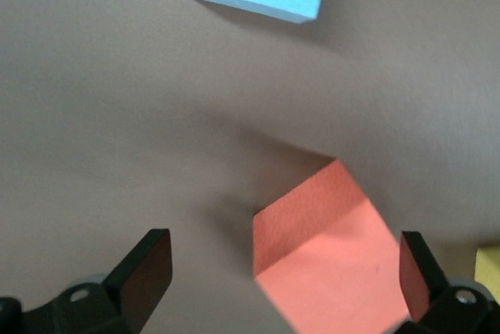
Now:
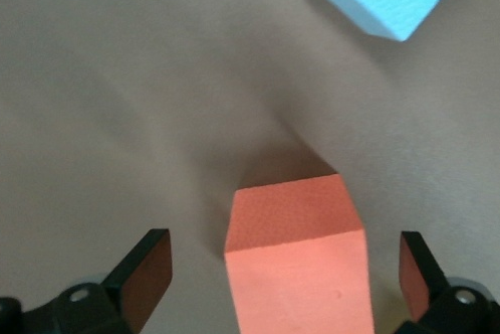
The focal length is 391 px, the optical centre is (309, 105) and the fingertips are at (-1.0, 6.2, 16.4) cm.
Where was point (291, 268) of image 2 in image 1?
[321, 264]
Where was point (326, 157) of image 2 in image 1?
[319, 149]
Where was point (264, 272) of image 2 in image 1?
[299, 278]
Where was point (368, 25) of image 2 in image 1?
[288, 17]
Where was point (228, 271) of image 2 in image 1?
[265, 291]
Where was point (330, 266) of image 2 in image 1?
[355, 246]
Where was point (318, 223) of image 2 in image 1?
[328, 213]
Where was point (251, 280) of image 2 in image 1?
[291, 290]
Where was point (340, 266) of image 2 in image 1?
[366, 242]
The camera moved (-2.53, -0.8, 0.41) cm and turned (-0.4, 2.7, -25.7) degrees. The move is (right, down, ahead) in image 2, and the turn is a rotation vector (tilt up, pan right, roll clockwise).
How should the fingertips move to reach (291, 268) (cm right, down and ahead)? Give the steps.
Same point in image 1: (321, 264)
Lens distortion: small
Without the rotation = (321, 264) rotated by (0.4, -2.7, 25.7) degrees = (234, 247)
Shift in x = 234 - 291 = -57 px
Pixels from centre = 234 - 309 = -75 px
Depth = (focal length * move right - pixels from centre * move ahead) / shift = (391 * (-2.53) - (-75) * 0.41) / (-57) = (-989.23 - (-30.75)) / (-57) = -958.48 / (-57) = 16.8 cm
Right of the camera = (x - centre x) * depth / focal length = (291 - 309) * 16.8 / 391 = -0.8 cm
Down from the camera = (y - centre y) * depth / focal length = (268 - 105) * 16.8 / 391 = 7.0 cm
From the fingertips = (right, down, depth) - fingertips = (-0.8, 7.0, 16.8) - (-1.0, 6.2, 16.4) = (0.2, 0.8, 0.4) cm
Between the fingers? yes
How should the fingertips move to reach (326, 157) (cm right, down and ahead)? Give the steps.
Same point in image 1: (319, 149)
Lens distortion: small
Without the rotation = (319, 149) rotated by (0.4, -2.7, 25.7) degrees = (282, 142)
Shift in x = 282 - 326 = -44 px
Pixels from centre = 282 - 309 = -27 px
Depth = (focal length * move right - pixels from centre * move ahead) / shift = (391 * (-2.53) - (-27) * 0.41) / (-44) = (-989.23 - (-11.07)) / (-44) = -978.16 / (-44) = 22.2 cm
Right of the camera = (x - centre x) * depth / focal length = (326 - 309) * 22.2 / 391 = 1.0 cm
Down from the camera = (y - centre y) * depth / focal length = (157 - 105) * 22.2 / 391 = 3.0 cm
From the fingertips = (right, down, depth) - fingertips = (1.0, 3.0, 22.2) - (-1.0, 6.2, 16.4) = (2.0, -3.2, 5.8) cm
Between the fingers? no
